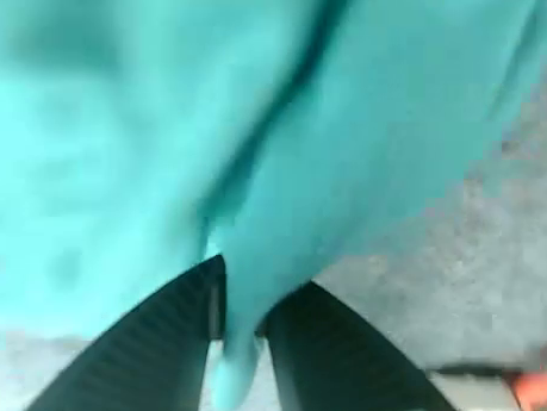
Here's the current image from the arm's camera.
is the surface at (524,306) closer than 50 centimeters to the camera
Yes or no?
yes
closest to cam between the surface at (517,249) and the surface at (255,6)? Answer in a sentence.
From the camera's viewpoint, the closer of the surface at (517,249) and the surface at (255,6) is the surface at (255,6).
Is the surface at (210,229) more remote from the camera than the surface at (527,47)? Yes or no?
yes
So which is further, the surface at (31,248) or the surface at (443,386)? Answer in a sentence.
Of the surface at (31,248) and the surface at (443,386), the one with the larger depth is the surface at (443,386).
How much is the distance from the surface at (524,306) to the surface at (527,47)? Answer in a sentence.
The straight-line distance between the surface at (524,306) and the surface at (527,47) is 11.2 centimeters.
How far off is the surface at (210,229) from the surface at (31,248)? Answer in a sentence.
The distance separating the surface at (31,248) and the surface at (210,229) is roughly 5.1 centimeters.
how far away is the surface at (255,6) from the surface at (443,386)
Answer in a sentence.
The Euclidean distance from the surface at (443,386) to the surface at (255,6) measures 17.3 centimeters.
